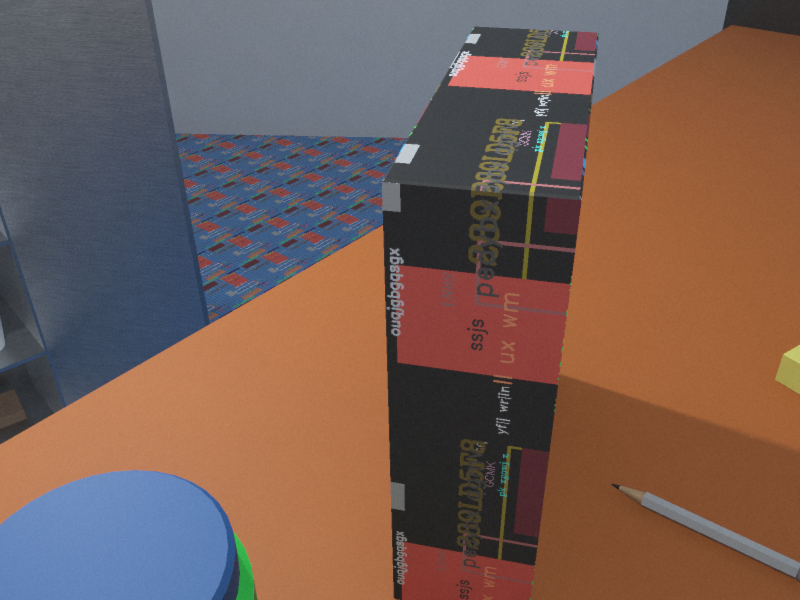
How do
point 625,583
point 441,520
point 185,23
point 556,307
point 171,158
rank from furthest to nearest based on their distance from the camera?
point 185,23 > point 171,158 > point 625,583 > point 441,520 > point 556,307

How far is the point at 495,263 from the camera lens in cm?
25.0

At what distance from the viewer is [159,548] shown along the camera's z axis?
239 mm

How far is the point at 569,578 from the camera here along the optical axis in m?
0.37

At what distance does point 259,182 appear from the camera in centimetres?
272.8

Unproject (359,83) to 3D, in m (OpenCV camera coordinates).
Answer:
(-0.151, -0.809, 2.940)

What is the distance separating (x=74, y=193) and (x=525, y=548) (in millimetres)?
931

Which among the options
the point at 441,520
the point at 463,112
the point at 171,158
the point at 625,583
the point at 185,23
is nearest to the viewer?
the point at 463,112

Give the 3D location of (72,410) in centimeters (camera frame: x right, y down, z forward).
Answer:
(-19.6, 6.6, 47.0)

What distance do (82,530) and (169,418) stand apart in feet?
0.72

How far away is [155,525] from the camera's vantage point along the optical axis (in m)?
0.25

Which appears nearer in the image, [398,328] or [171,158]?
[398,328]

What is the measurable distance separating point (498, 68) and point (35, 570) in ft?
0.83

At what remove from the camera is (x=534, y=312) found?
0.26m

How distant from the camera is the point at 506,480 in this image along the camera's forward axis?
0.30 meters

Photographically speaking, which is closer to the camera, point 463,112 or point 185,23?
point 463,112

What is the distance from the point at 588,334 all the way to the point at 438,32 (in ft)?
8.16

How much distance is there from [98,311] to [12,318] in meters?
0.25

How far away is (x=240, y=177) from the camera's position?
9.069 ft

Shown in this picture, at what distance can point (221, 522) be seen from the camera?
0.811ft

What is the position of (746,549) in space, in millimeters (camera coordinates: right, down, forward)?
(164, 118, 373)

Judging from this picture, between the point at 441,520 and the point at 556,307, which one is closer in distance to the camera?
the point at 556,307

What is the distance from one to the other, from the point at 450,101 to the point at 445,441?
0.424 ft
